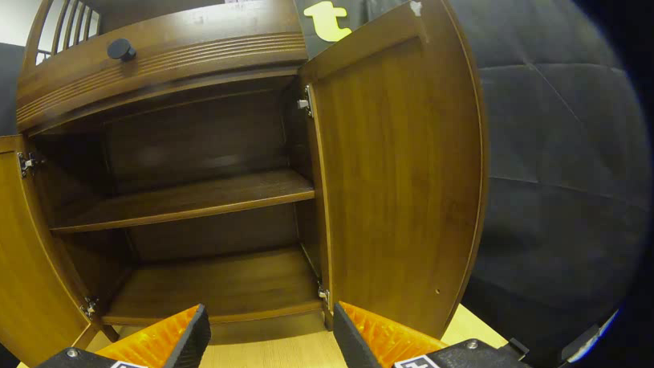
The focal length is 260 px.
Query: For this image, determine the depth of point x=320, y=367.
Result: It's roughly 40.1 centimetres from the lens.
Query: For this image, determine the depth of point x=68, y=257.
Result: It's roughly 30.7 centimetres from the lens.
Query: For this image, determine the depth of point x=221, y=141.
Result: It's roughly 68.1 centimetres from the lens.
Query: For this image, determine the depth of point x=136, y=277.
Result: It's roughly 55.6 centimetres from the lens.
